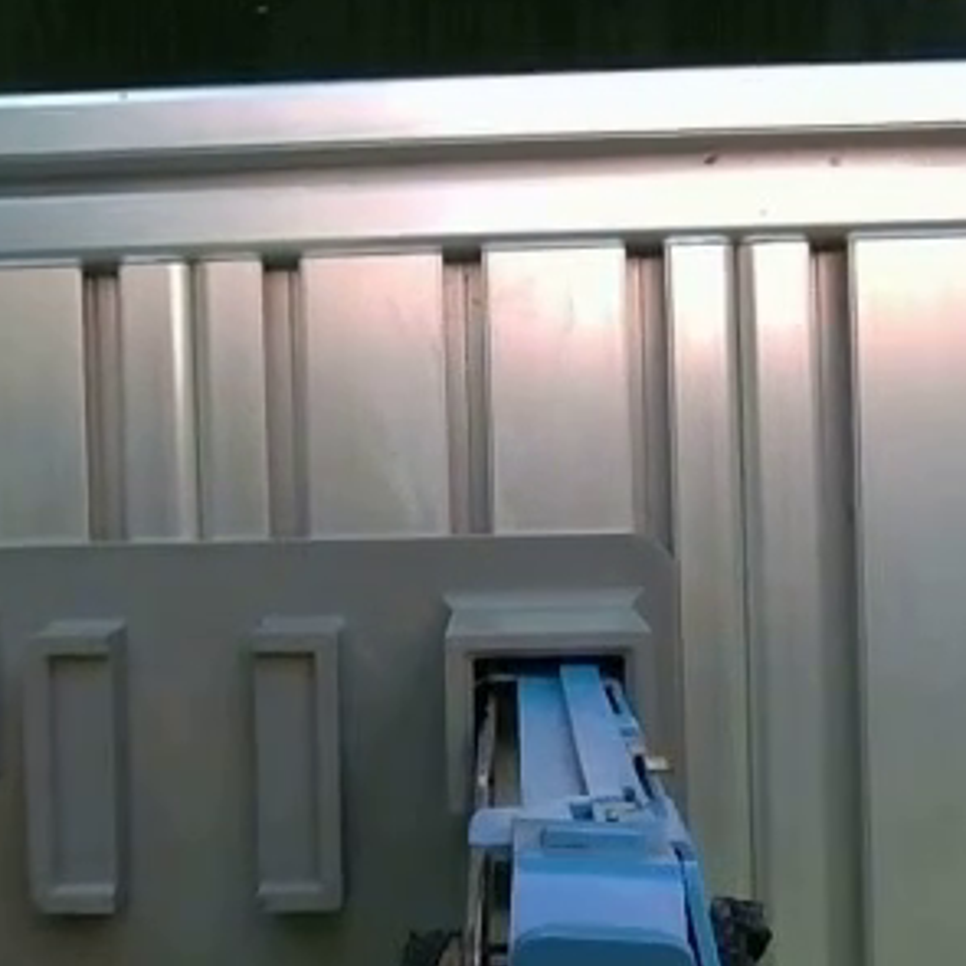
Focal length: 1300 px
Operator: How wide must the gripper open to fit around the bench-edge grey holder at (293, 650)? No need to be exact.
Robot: Best guess: 2 cm.
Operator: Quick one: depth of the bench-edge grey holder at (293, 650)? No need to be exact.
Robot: It's about 27 cm away.
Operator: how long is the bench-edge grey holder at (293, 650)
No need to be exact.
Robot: I'd put the bench-edge grey holder at (293, 650) at 6 cm.
